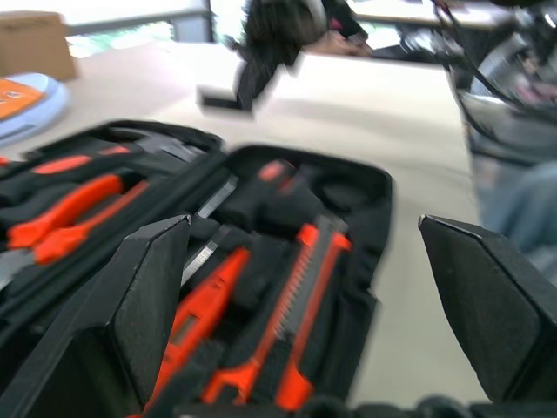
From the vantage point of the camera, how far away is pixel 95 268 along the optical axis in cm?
17.2

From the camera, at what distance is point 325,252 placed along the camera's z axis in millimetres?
193

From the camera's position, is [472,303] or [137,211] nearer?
[472,303]

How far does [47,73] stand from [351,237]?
56.0 cm

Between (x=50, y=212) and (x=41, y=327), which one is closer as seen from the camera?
(x=41, y=327)

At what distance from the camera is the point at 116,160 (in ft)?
0.88

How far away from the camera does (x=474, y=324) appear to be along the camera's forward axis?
7.5 cm

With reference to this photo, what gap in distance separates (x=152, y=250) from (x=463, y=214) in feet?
0.83

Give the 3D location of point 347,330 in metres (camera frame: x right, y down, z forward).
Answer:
(0.030, 0.052, 0.147)

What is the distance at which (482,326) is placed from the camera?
73 mm

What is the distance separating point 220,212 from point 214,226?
0.64 inches

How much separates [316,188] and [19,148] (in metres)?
0.31

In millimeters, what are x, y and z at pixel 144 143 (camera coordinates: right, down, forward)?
(-119, -59, 303)

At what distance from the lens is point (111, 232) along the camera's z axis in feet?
0.63

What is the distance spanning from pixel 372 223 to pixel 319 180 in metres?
0.07

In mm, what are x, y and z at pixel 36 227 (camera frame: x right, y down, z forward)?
(-138, 10, 193)

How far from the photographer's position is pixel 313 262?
0.18 m

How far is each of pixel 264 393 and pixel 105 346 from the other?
0.09 metres

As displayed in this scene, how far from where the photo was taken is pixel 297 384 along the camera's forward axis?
0.434 ft

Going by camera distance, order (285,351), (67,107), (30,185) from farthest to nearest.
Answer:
(67,107), (30,185), (285,351)

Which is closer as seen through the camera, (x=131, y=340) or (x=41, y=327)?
(x=131, y=340)

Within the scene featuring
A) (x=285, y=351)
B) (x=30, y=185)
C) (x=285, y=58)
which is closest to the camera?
(x=285, y=351)

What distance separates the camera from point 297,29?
0.884 feet
